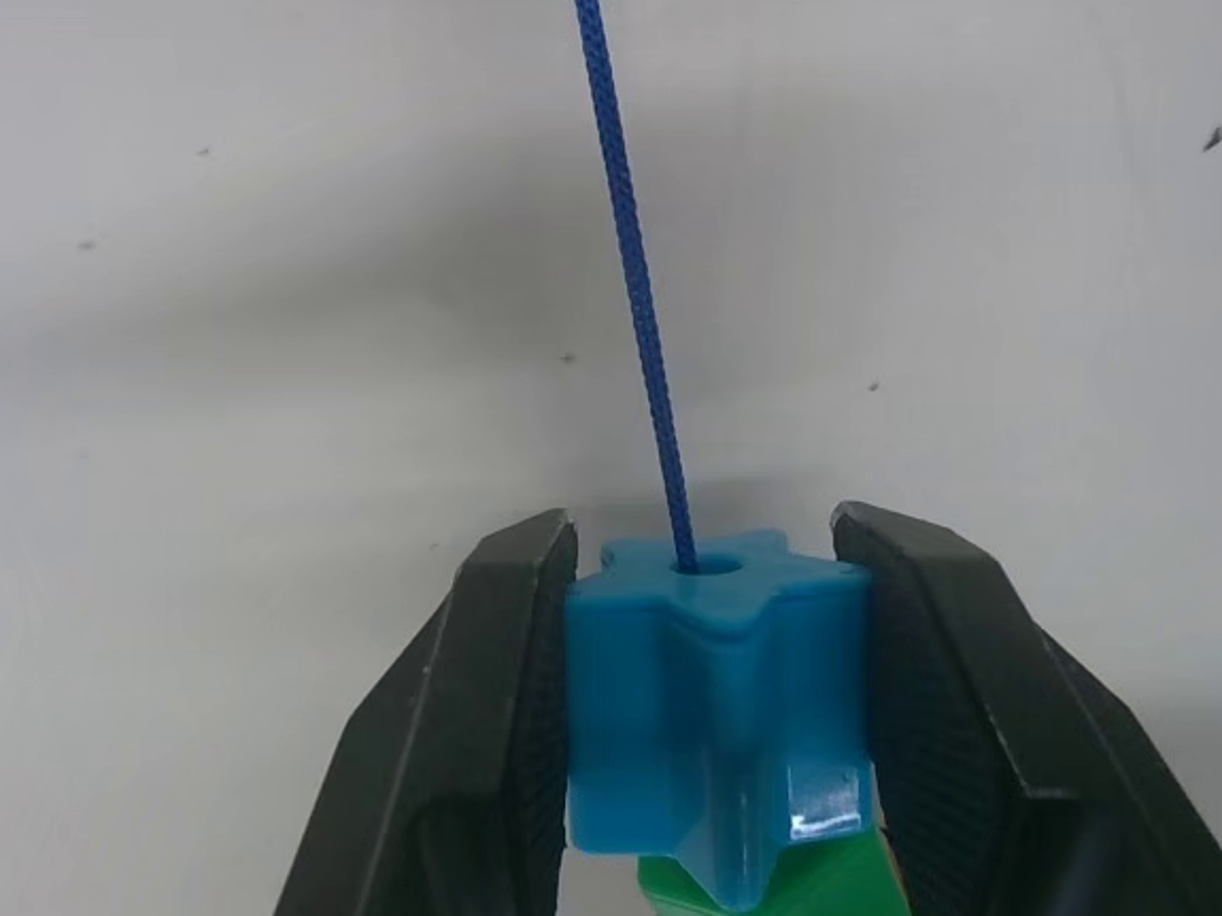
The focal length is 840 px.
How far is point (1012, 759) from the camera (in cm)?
6.0
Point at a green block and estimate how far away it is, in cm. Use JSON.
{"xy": [834, 910], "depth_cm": 9.2}
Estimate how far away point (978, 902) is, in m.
0.063
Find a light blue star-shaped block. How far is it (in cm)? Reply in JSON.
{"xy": [715, 683], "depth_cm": 7.8}
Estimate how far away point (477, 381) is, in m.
0.119
